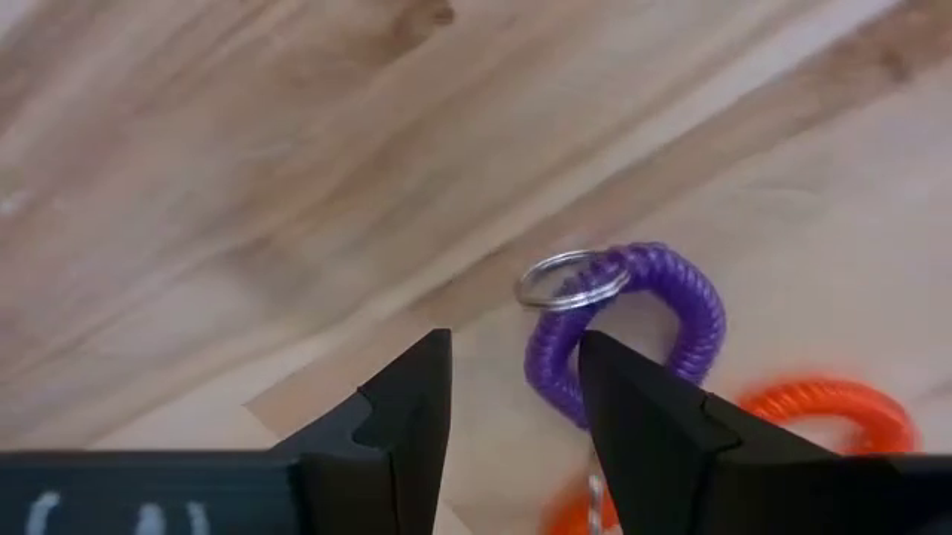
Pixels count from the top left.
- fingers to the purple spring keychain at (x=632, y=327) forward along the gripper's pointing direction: 19 millimeters
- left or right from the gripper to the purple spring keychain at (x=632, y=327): right
